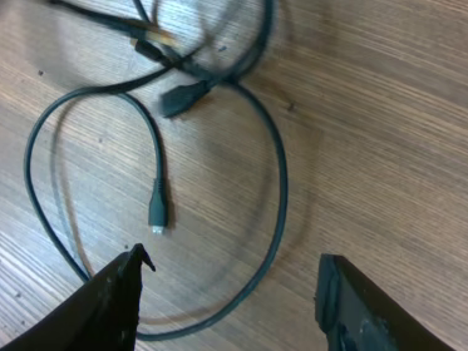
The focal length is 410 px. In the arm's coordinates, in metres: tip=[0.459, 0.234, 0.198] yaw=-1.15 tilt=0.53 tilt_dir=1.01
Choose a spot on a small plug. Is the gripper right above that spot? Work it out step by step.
Small plug: at (158, 204)
Going straight down, the gripper lands at: (324, 175)
Offset right in the image ≈ -0.132 m
Offset up in the image ≈ -0.031 m
Image right, in the arm's axes = (cos(yaw), sin(yaw)) = (cos(-1.15), sin(-1.15)) = (0.408, -0.913)
Image up, in the arm's axes = (-sin(yaw), cos(yaw)) = (0.913, 0.408)
Move = offset right × image right + offset up × image up = -0.132 × (0.408, -0.913) + (-0.031) × (0.913, 0.408) = (-0.082, 0.108) m
Goal = tip + move = (0.459, 0.234) + (-0.082, 0.108) = (0.377, 0.342) m
Length of the move = √((-0.082)² + 0.108²) = 0.136 m
Lined up (within 0.02 m)? 0.136 ≥ 0.02, so no
